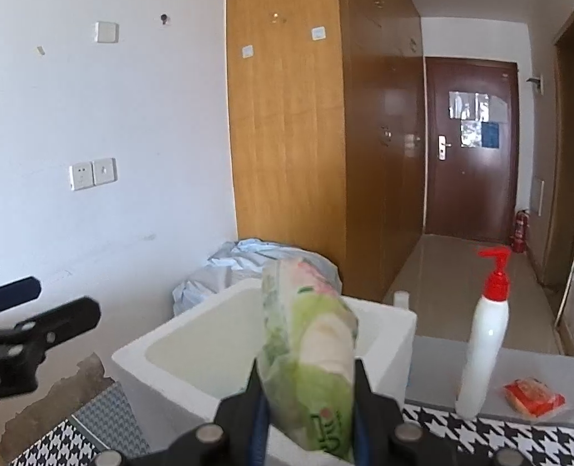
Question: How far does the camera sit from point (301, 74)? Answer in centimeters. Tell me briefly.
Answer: Seen from the camera, point (301, 74) lies at a depth of 138.5cm.

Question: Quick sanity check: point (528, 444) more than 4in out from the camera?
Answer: Yes.

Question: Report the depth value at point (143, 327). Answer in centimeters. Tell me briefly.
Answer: The distance from the camera to point (143, 327) is 126.1cm.

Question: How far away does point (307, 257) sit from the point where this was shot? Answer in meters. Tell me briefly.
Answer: From the viewpoint of this photo, point (307, 257) is 1.490m away.

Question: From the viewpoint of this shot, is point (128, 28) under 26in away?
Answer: No.

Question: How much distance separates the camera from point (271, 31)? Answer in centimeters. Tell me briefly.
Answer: The range from the camera to point (271, 31) is 139.0cm.

